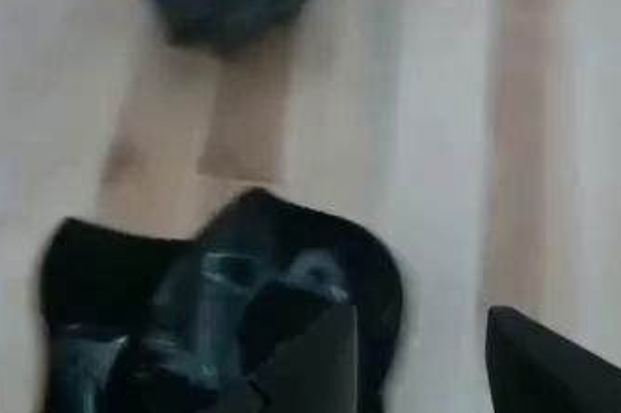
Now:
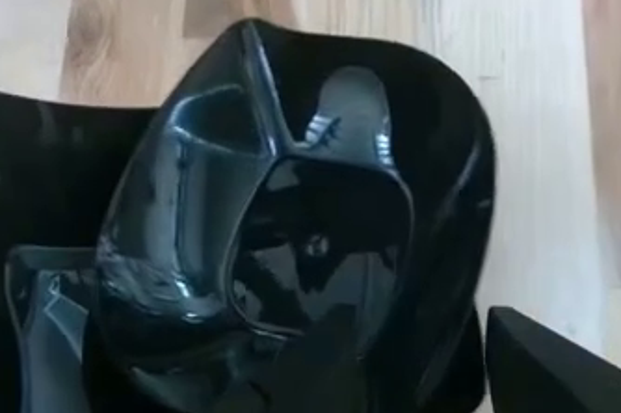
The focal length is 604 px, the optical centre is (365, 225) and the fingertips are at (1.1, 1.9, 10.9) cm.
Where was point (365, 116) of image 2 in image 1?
[328, 267]
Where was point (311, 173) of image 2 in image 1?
[296, 298]
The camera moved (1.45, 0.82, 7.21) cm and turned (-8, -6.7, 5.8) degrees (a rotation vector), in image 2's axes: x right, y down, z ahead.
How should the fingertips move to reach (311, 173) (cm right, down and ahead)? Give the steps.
In image 1: (296, 298)
Lens distortion: small
Corrected for the turn = (296, 298) rotated by (8, 6.7, -5.8) degrees = (371, 216)
Parallax in x = 371 − 311 = 60 px
Pixels from centre = 371 − 365 = 6 px
Depth = (focal length × move right − pixels from centre × move ahead) / parallax = (604 × 1.45 − 6 × 7.21) / 60 = (875.8 − 43.26) / 60 = 832.54 / 60 = 13.9 cm
Right of the camera = (x − centre x) × depth / focal length = (311 − 365) × 13.9 / 604 = -1.2 cm
Down from the camera = (y − centre y) × depth / focal length = (173 − 225) × 13.9 / 604 = -1.2 cm
Offset = (right, down, depth) − fingertips = (-1.2, -1.2, 13.9) − (1.1, 1.9, 10.9) = (-2.3, -3.1, 3.0) cm
Would closing now pinch that exact spot? no
